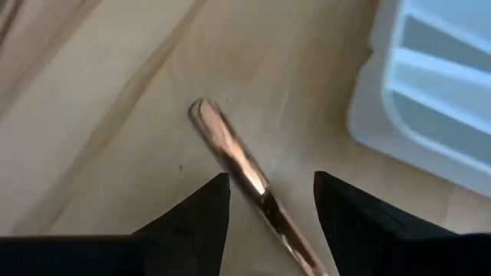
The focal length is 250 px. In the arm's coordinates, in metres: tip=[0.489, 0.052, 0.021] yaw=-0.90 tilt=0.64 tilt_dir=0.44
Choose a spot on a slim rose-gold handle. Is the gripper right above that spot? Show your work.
Slim rose-gold handle: at (229, 156)
Where the gripper would land: (260, 185)
Offset right in the image ≈ -0.017 m
Offset up in the image ≈ 0.014 m
Image right, in the arm's axes = (cos(yaw), sin(yaw)) = (cos(-0.90), sin(-0.90)) = (0.622, -0.783)
Image up, in the arm's axes = (-sin(yaw), cos(yaw)) = (0.783, 0.622)
Move = offset right · image right + offset up · image up = -0.017 · (0.622, -0.783) + 0.014 · (0.783, 0.622) = (0.000, 0.022) m
New position = tip + move = (0.489, 0.052) + (0.000, 0.022) = (0.489, 0.074) m
Distance to move = √(0.000² + 0.022²) = 0.022 m
Lined up (within 0.02 m)? 0.022 ≥ 0.02, so no
